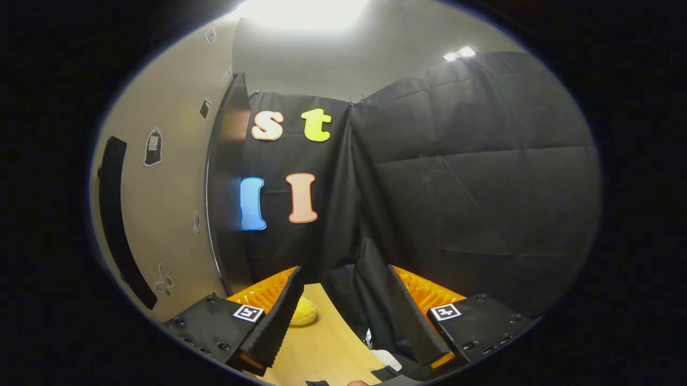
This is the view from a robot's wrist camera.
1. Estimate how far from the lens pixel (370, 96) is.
32.2in.
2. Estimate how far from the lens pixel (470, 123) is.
15.6in.
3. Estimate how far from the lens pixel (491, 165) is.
14.1in.
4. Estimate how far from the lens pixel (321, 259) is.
33.0in.
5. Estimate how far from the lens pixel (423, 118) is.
21.4in.
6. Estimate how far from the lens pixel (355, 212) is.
34.0in.
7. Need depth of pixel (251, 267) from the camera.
26.9in.
